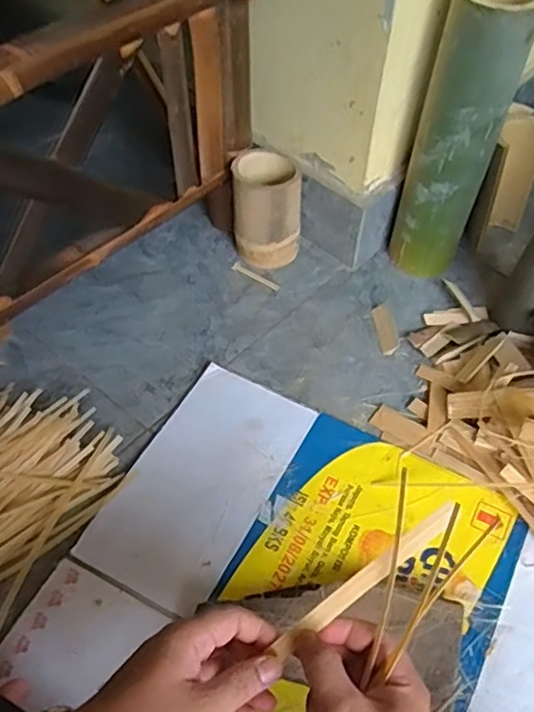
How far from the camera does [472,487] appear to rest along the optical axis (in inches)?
25.52

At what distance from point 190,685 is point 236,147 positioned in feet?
2.144

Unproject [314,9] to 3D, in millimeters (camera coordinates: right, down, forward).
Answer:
(52, -365, 725)

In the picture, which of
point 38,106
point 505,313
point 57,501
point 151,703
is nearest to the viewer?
point 151,703

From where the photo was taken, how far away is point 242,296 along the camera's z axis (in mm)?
838

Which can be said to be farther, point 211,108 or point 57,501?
point 211,108

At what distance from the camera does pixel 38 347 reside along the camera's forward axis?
77.0cm

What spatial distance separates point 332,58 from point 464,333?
349 millimetres

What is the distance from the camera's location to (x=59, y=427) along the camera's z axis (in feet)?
2.226

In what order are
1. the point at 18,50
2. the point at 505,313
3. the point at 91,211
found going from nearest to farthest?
the point at 18,50 → the point at 91,211 → the point at 505,313

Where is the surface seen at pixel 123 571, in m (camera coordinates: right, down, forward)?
(-0.141, 0.213, 0.602)

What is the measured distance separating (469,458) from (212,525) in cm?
29.1

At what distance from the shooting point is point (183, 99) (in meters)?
0.727

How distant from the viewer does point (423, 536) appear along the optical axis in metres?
0.397

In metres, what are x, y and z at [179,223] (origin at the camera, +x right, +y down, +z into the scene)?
(-0.123, -0.182, 0.929)

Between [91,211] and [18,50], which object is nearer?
[18,50]

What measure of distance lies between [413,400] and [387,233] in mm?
266

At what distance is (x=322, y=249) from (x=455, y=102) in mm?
263

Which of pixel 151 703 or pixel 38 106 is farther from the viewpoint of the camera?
pixel 38 106

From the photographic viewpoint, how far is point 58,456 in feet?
2.179

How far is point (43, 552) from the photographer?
23.71 inches

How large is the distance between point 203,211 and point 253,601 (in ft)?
1.878

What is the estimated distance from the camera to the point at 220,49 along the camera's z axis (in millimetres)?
729
